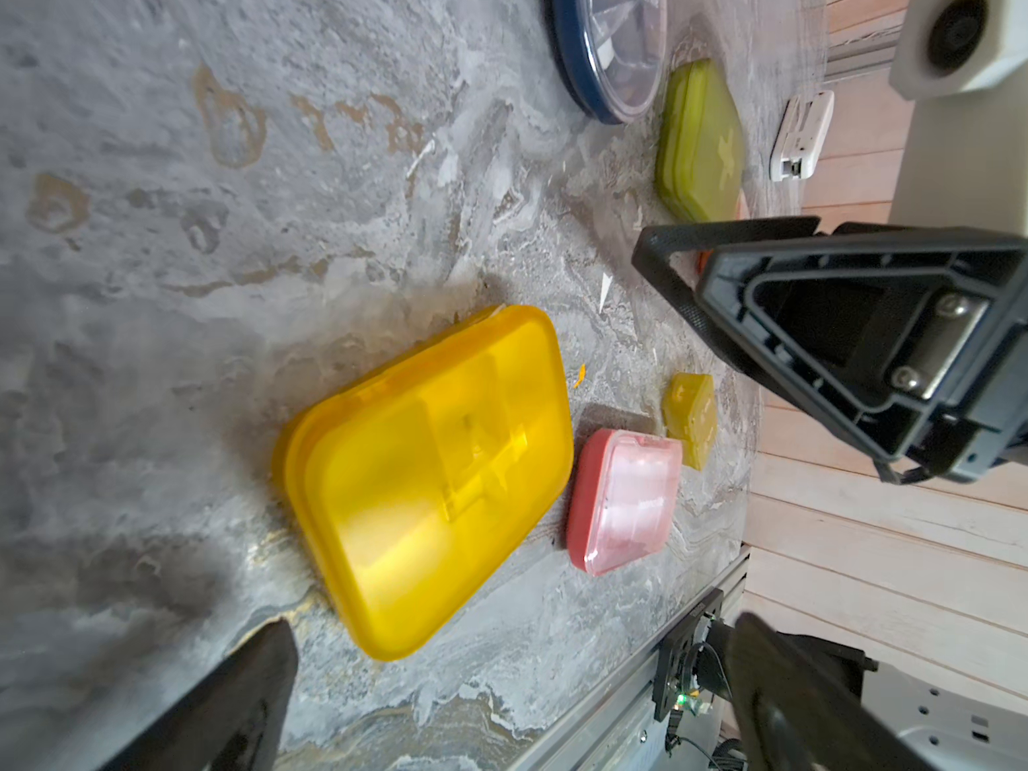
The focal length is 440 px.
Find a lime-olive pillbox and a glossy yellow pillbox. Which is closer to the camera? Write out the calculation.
Lime-olive pillbox: pixel (701, 144), depth ≈ 24.1 cm
Glossy yellow pillbox: pixel (428, 479), depth ≈ 11.8 cm
Compare the depths: 11.8 < 24.1
Closer: glossy yellow pillbox
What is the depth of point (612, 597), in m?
0.284
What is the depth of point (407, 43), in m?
0.119
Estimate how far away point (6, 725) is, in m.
0.077
